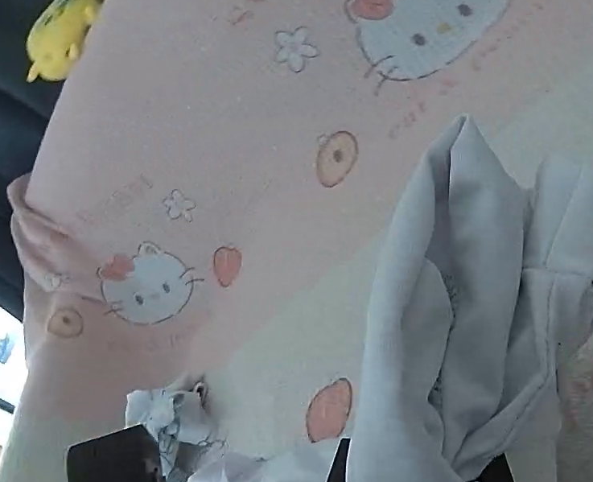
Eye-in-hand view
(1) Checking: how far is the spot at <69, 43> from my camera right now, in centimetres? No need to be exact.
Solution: 68 cm
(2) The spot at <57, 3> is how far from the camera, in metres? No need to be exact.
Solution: 0.69 m
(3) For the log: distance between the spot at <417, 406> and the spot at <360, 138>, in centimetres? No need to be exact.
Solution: 48 cm
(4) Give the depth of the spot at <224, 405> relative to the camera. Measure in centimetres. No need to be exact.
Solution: 55 cm
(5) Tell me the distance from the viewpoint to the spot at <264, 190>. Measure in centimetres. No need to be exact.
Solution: 68 cm
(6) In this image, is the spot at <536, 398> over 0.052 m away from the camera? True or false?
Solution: true
